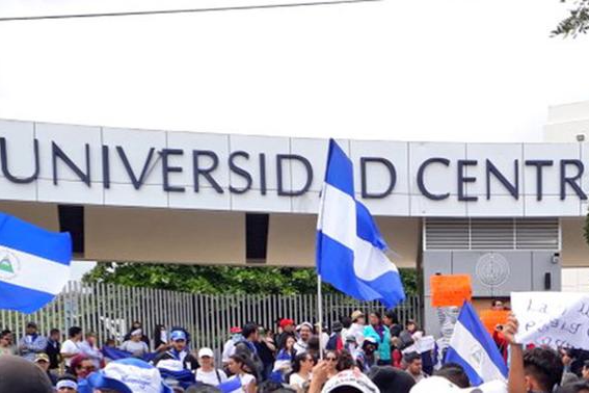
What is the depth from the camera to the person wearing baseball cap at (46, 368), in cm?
1559.4
